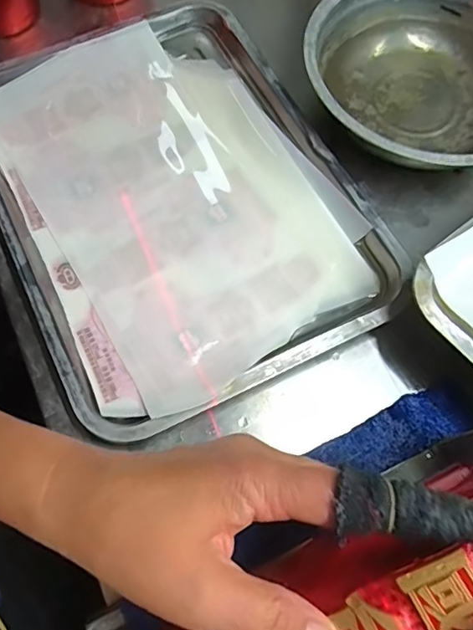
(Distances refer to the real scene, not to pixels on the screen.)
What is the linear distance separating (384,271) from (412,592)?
23.3 cm

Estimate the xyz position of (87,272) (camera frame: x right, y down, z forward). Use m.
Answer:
(-0.113, -0.032, 0.383)

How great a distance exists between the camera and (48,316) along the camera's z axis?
1.151 ft

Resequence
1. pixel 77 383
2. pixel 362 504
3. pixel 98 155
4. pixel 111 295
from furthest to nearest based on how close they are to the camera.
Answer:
1. pixel 98 155
2. pixel 111 295
3. pixel 77 383
4. pixel 362 504

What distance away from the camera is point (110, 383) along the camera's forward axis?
341mm

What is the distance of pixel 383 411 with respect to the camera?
36.2cm

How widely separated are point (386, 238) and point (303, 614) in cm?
27.0

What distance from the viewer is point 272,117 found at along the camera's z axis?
1.473ft

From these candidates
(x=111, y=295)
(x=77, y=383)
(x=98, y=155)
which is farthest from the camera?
(x=98, y=155)

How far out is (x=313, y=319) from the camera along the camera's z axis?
0.378 metres

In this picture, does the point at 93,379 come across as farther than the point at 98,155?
No

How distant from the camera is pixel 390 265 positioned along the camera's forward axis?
0.386 metres

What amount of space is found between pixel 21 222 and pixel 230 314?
17.4cm

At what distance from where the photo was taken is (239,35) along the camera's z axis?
46.3 centimetres

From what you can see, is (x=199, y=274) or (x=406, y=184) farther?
(x=406, y=184)

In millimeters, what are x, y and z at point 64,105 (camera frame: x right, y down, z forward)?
(-151, -182, 442)

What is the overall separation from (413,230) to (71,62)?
32.8 cm

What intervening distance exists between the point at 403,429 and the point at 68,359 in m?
0.230

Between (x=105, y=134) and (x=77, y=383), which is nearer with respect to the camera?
(x=77, y=383)

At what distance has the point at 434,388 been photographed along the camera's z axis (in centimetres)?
37.1

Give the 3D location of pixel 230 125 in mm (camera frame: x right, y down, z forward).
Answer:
(-6, -159, 435)

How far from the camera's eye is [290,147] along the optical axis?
43.8 centimetres

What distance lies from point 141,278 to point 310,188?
0.154 meters
